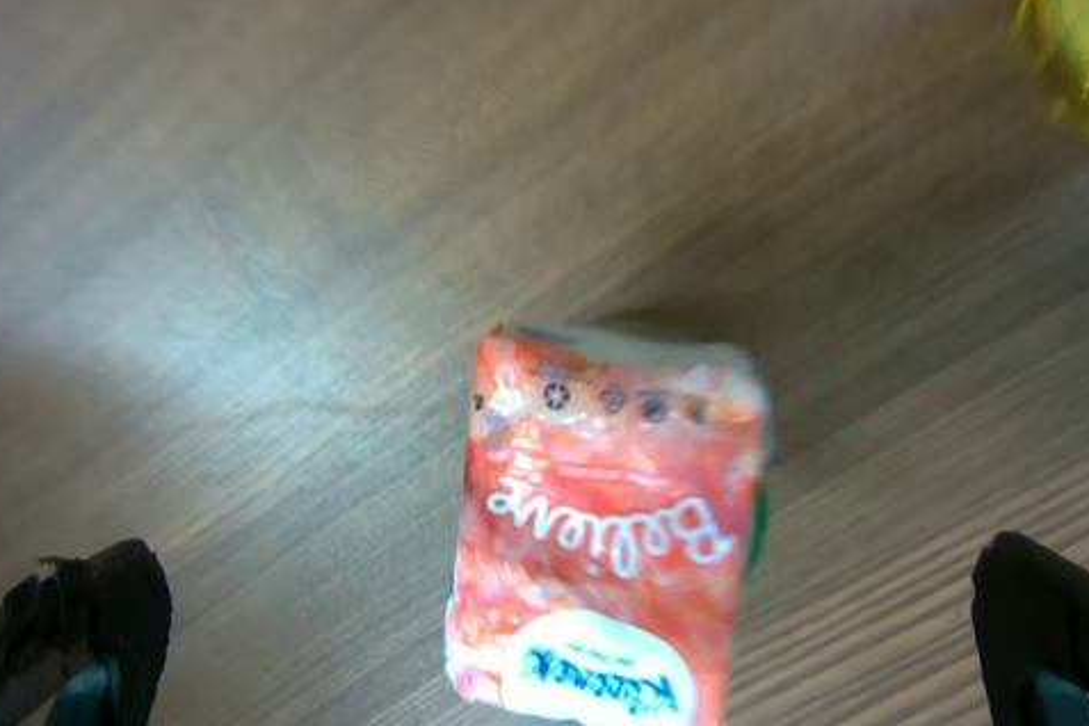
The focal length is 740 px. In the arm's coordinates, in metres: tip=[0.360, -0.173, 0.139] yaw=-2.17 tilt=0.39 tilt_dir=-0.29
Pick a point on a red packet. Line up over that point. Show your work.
Red packet: pixel (599, 521)
Going straight down, the gripper lands at: (608, 492)
Gap right in the image ≈ -0.001 m
Gap up in the image ≈ -0.006 m
Image right, in the arm's axes = (cos(yaw), sin(yaw)) = (cos(-2.17), sin(-2.17)) = (-0.564, -0.826)
Image up, in the arm's axes = (-sin(yaw), cos(yaw)) = (0.826, -0.564)
Move = gap right · image right + gap up · image up = -0.001 · (-0.564, -0.826) + (-0.006) · (0.826, -0.564) = (-0.004, 0.004) m
Goal = tip + move = (0.360, -0.173) + (-0.004, 0.004) = (0.356, -0.169) m
Length of the move = √((-0.004)² + 0.004²) = 0.006 m
Lined up before moving (within 0.02 m)? 0.006 < 0.02, so yes
